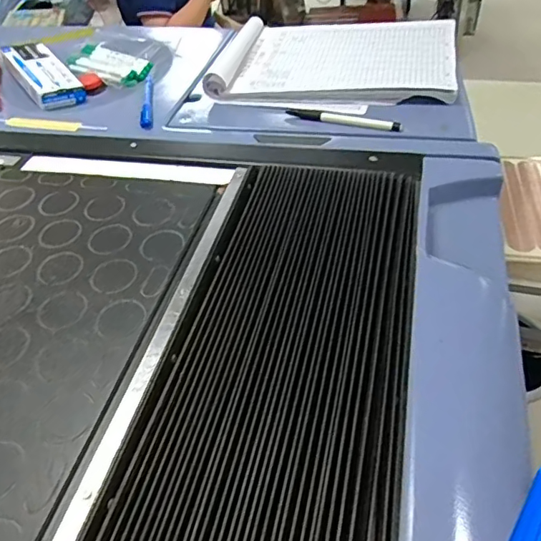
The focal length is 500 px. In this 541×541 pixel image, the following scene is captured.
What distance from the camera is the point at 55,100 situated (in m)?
0.719

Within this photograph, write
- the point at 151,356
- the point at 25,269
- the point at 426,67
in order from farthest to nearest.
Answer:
the point at 426,67, the point at 25,269, the point at 151,356

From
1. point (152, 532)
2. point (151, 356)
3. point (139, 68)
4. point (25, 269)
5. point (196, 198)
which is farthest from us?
point (139, 68)

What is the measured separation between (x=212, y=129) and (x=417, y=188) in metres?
0.270

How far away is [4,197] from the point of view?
1.767ft

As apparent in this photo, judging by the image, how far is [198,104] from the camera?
2.116ft

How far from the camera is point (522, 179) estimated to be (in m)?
0.821

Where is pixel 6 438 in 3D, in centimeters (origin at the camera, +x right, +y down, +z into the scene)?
(-18.1, 11.5, 33.9)

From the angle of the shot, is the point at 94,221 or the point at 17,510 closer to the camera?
the point at 17,510

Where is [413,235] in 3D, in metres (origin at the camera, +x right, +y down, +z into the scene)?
(0.127, -0.032, 0.452)

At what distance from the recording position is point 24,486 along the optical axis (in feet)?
1.034

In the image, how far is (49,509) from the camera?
1.001 ft

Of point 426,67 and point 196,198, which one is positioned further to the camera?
point 426,67

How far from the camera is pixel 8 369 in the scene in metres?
0.378

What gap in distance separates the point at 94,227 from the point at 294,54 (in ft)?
1.278

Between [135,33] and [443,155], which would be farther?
[135,33]

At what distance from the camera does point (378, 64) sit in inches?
25.97

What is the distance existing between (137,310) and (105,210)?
15.0 cm

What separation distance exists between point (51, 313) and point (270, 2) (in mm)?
2020

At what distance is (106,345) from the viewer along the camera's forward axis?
0.386 metres

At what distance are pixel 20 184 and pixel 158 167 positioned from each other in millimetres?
158

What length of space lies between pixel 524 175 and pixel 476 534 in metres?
0.678

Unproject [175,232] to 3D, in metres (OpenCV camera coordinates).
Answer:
(-0.091, -0.036, 0.475)
